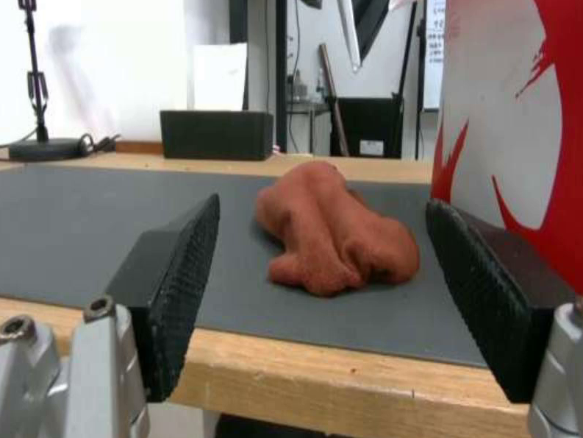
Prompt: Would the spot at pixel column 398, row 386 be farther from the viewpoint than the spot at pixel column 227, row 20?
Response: No.

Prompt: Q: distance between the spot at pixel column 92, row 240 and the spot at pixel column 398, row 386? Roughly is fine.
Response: 0.29 m.

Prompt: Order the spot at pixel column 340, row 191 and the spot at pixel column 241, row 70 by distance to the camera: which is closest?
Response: The spot at pixel column 340, row 191.

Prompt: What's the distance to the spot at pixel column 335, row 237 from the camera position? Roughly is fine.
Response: 0.26 m.

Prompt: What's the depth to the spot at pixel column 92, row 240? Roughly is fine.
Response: 0.34 m.

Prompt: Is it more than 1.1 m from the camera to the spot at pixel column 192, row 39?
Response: No.

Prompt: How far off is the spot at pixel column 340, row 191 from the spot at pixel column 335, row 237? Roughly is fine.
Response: 0.04 m.

